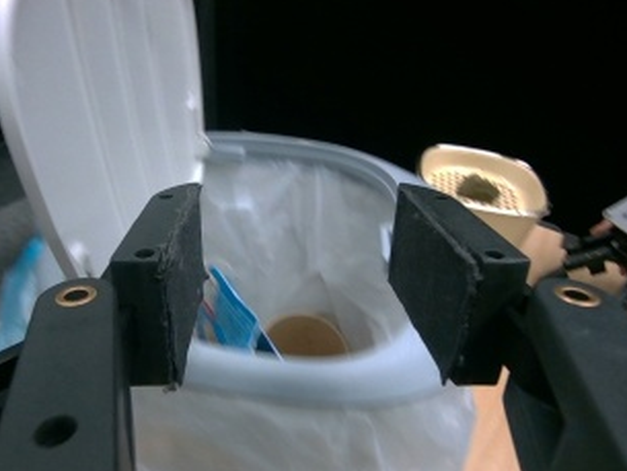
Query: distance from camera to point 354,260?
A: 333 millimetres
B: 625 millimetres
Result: A: 333 millimetres
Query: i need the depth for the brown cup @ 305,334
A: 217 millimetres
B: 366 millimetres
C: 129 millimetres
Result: B: 366 millimetres
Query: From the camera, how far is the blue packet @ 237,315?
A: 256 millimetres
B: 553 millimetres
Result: A: 256 millimetres
